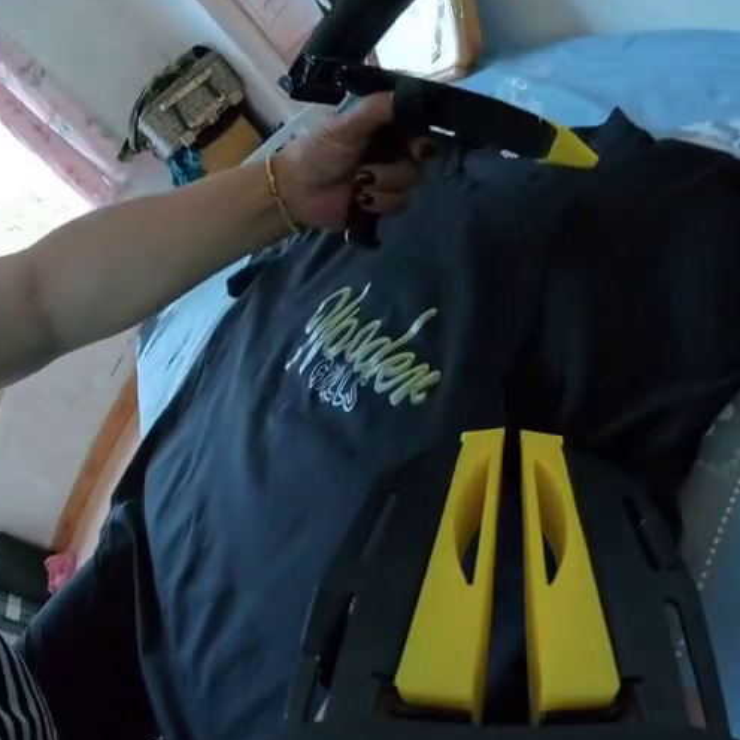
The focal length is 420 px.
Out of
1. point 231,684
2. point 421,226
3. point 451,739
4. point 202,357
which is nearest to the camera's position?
point 451,739

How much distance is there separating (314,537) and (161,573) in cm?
24.6

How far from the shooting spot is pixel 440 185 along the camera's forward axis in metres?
0.483

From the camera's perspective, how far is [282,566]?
0.977 ft

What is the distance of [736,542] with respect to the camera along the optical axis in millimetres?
120

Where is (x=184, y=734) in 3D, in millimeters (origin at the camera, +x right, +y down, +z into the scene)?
(-194, 293, 270)

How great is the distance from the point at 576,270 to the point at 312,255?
15.85 inches

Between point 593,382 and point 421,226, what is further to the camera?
point 421,226

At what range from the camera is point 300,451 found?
0.361m

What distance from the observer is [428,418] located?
282mm

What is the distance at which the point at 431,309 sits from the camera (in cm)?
34.8

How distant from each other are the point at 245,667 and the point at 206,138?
2.760m

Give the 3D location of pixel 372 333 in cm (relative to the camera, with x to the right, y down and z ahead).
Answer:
(0.1, -3.3, 38.7)

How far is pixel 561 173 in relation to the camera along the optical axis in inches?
13.27

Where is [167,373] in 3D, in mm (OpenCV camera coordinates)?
(-389, -5, 788)

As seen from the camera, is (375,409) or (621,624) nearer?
(621,624)

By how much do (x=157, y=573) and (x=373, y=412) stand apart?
0.324 metres

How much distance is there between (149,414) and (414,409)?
0.631m

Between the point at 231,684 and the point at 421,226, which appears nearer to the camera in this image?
the point at 231,684

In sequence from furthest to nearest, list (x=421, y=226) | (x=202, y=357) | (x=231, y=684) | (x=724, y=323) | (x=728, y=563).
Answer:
(x=202, y=357) → (x=421, y=226) → (x=231, y=684) → (x=724, y=323) → (x=728, y=563)

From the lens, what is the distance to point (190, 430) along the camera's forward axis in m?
0.549

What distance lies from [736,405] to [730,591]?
0.097m

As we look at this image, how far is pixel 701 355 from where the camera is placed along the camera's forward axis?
0.169m
